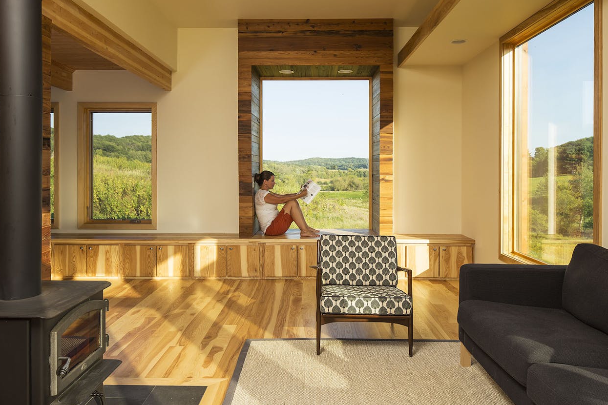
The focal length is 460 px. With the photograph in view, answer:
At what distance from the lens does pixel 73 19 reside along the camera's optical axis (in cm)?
363

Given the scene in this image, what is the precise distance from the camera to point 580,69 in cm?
351

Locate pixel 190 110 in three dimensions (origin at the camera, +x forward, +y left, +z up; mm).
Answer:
(6254, 1527, 1249)

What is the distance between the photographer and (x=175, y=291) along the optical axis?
519cm

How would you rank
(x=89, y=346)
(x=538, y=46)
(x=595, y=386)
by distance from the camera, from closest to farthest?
1. (x=595, y=386)
2. (x=89, y=346)
3. (x=538, y=46)

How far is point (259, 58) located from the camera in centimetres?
584

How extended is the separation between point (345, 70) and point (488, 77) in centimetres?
181

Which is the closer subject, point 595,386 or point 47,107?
point 595,386

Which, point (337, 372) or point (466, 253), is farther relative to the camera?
point (466, 253)

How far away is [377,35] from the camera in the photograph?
5.82 m

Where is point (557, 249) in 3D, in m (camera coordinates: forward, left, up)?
(3.93, -2.16, -0.40)

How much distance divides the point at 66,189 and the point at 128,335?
11.3 ft

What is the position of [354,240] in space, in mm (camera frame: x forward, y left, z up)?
(3911, -425, -323)

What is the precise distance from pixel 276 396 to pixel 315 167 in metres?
4.26

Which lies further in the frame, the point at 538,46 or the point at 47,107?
the point at 538,46

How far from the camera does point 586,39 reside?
11.3 feet

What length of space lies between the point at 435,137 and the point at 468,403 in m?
4.16

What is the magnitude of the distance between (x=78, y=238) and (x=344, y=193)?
3554mm

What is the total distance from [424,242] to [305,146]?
7.08ft

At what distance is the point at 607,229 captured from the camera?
316 centimetres

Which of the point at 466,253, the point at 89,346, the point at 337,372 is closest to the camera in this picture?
the point at 89,346

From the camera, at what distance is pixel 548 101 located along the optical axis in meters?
4.03

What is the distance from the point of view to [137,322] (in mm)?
4122
